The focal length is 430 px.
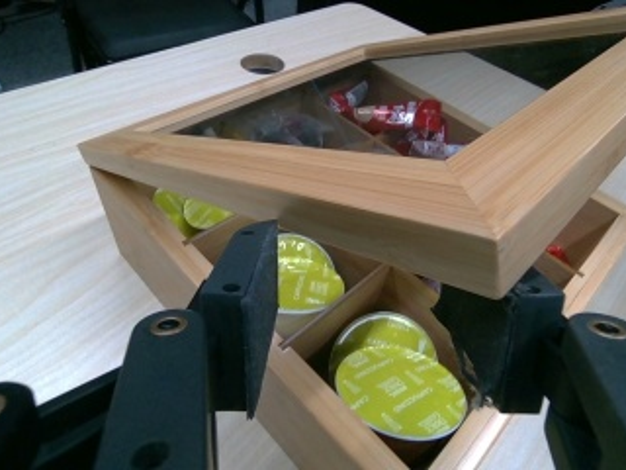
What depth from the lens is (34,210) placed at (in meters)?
0.30

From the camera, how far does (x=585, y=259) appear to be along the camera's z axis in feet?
0.71

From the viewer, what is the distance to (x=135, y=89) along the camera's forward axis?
42.1cm

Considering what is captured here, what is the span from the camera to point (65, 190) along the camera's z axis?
0.32 meters

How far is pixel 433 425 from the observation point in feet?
0.51

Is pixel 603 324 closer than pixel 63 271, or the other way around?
pixel 603 324

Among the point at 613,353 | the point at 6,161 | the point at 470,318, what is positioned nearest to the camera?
the point at 613,353

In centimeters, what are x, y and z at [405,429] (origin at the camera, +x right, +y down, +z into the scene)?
(3.4, 7.1, 15.2)

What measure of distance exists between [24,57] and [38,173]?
65.15 inches

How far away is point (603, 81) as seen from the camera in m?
0.13

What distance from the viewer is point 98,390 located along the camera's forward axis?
6.7 centimetres

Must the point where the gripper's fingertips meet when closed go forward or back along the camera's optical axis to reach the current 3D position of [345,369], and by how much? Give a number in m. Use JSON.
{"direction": "forward", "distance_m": 0.067}

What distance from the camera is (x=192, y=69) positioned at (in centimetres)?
45.7

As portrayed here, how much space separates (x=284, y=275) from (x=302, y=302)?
2.4 centimetres

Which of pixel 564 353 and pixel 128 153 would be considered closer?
pixel 564 353

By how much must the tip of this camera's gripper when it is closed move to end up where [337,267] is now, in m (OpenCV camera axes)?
(0.000, 0.010, 0.117)

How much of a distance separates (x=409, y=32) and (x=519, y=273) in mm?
586

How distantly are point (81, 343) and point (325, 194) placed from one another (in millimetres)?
209

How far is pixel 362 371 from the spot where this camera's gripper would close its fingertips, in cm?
8.2

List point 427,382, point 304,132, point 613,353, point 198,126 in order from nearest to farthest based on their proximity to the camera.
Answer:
point 613,353 → point 427,382 → point 198,126 → point 304,132

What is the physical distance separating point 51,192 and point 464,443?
1.034ft

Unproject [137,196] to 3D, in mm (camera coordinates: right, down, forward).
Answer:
(-88, -19, 217)

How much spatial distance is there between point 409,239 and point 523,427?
20.7 centimetres

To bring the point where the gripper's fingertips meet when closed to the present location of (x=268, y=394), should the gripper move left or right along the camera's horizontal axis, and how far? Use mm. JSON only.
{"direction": "left", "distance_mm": 32}

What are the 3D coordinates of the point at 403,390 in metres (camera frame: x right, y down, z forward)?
(0.037, 0.062, 0.169)

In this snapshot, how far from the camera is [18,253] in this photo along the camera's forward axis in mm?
278

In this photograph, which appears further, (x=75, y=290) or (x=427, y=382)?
(x=75, y=290)
